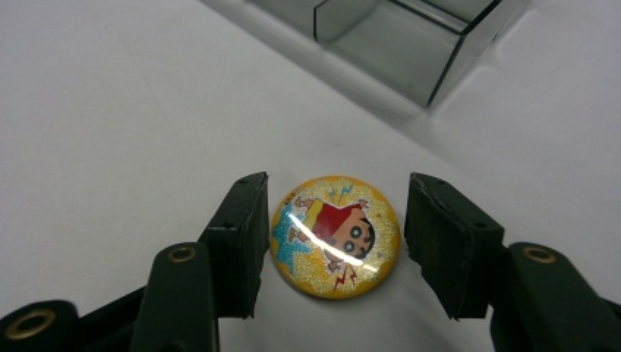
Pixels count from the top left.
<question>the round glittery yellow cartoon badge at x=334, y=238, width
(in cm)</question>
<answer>4</answer>
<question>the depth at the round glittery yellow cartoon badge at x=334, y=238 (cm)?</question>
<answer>9</answer>
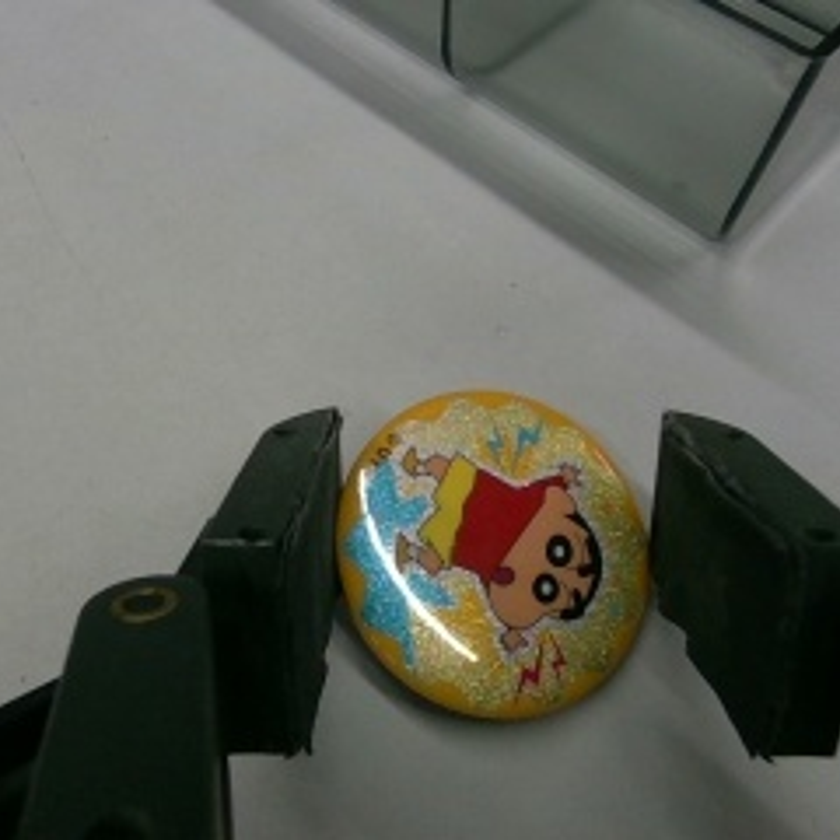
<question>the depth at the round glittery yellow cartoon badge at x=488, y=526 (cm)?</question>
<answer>9</answer>
